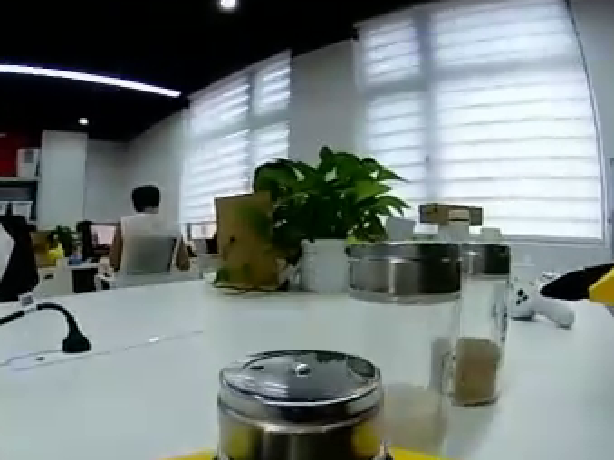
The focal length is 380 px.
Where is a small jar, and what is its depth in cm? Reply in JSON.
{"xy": [480, 345], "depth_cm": 25.2}
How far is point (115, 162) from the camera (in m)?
4.791
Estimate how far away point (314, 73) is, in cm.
279.8
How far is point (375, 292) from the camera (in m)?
0.162
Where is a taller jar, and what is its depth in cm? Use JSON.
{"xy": [404, 283], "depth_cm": 15.6}
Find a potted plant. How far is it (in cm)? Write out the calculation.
Location: (332, 201)
Endpoints: (273, 237), (394, 196)
Size in the image = √((394 - 273)² + (237 - 196)²) = 128 px
Real size ≈ 31.2 cm
Depth = focal length × real size / size in the image = 380 × 31.2 / 128 = 92.6 cm
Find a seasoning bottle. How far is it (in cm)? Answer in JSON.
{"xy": [299, 450], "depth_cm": 8.3}
